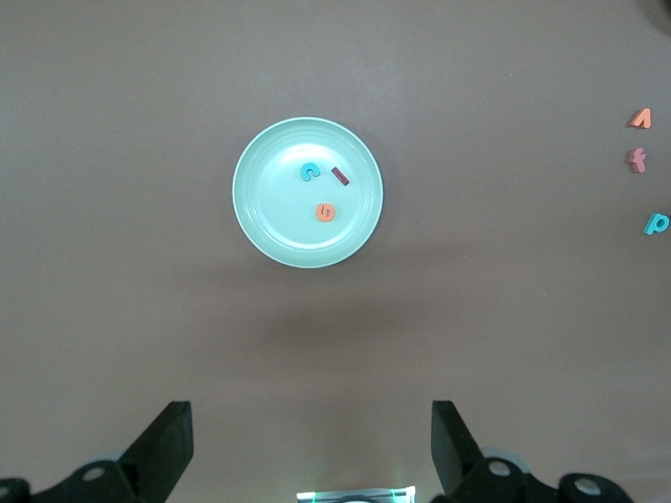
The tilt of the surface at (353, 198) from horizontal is 5°.
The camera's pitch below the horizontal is 78°.
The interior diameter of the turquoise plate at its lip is 185mm.
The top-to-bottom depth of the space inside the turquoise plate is 16mm.
